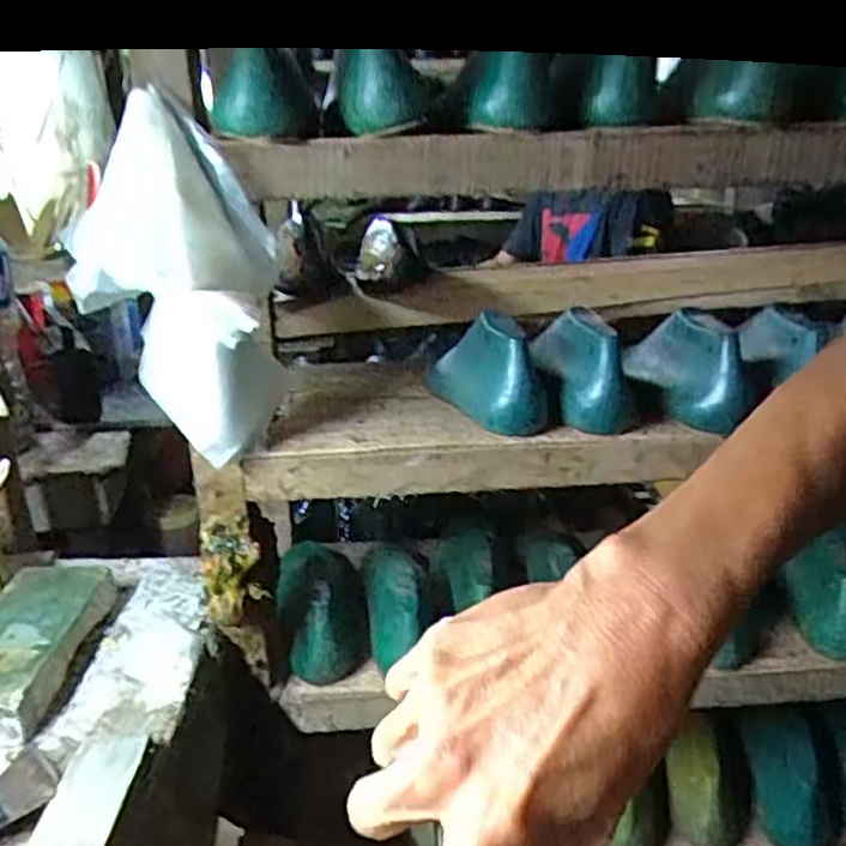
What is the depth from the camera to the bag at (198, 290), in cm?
59.8
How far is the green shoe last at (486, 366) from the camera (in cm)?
74.4
